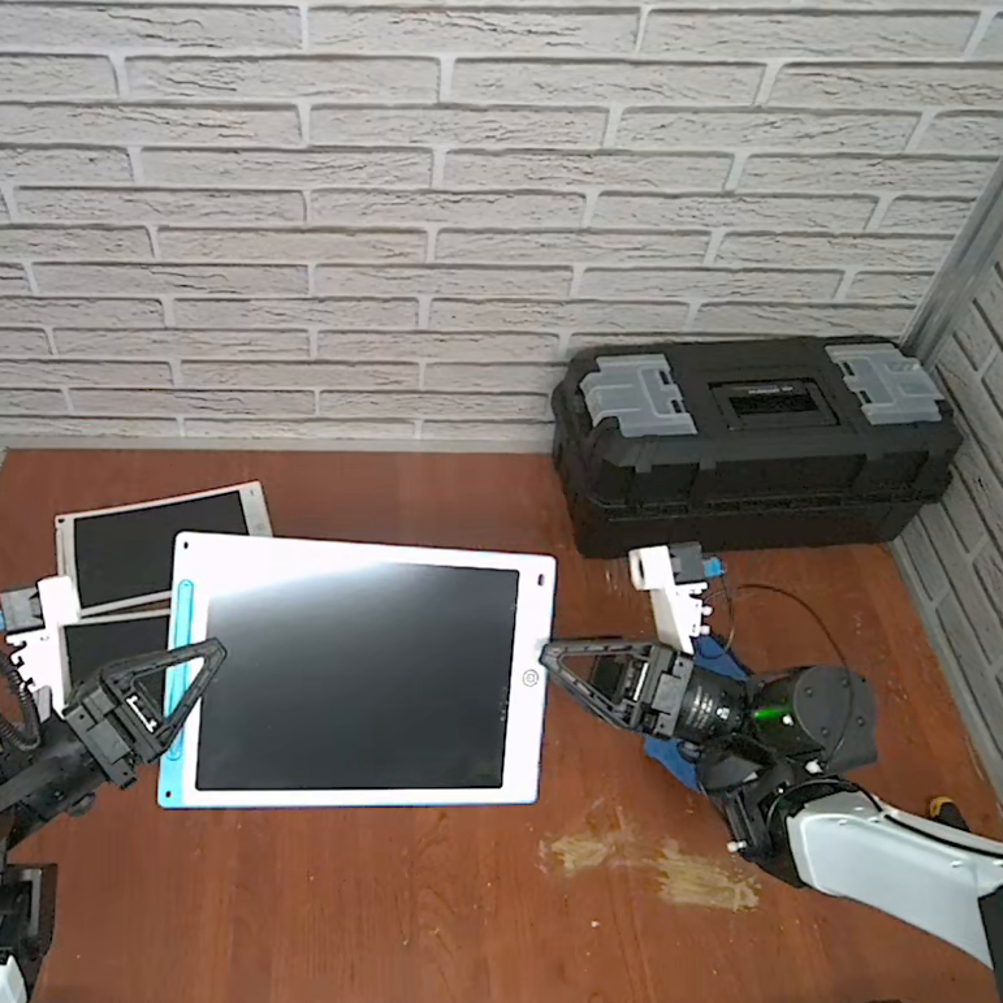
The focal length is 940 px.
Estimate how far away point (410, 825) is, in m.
0.915
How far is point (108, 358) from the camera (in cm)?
117.7
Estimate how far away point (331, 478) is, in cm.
120.0
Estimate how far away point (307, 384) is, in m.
1.199
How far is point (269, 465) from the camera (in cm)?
122.0
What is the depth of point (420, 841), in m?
0.907
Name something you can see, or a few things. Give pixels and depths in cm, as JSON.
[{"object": "black plastic toolbox", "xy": [779, 444], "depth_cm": 103.0}]
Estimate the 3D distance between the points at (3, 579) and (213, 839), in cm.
41.3
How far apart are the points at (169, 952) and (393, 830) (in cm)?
23.1
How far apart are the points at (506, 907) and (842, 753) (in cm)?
37.0
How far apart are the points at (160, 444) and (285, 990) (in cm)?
70.8
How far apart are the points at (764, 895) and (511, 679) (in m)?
0.377
